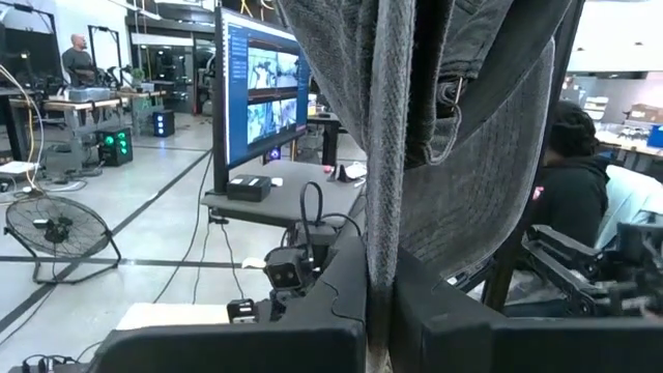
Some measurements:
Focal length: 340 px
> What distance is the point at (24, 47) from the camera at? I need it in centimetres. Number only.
371
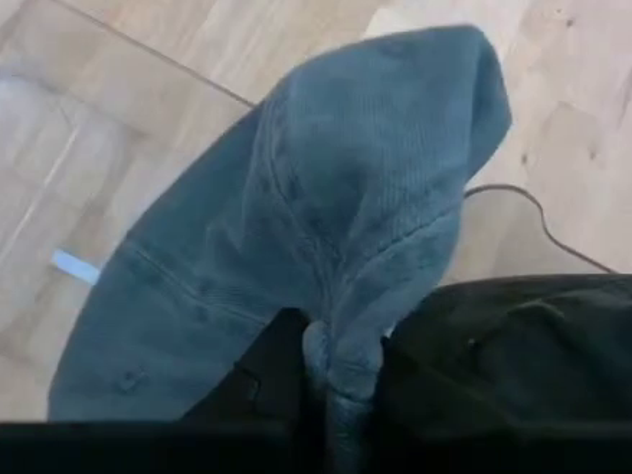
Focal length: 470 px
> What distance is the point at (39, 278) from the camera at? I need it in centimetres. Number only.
25
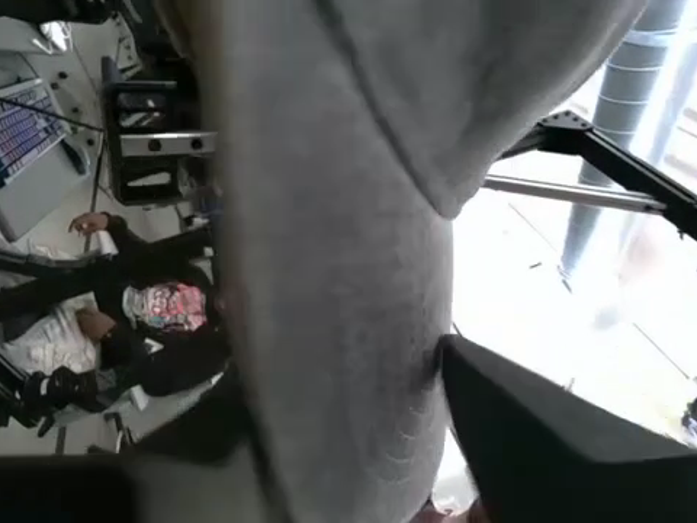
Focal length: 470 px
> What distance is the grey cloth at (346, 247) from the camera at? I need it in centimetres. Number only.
8
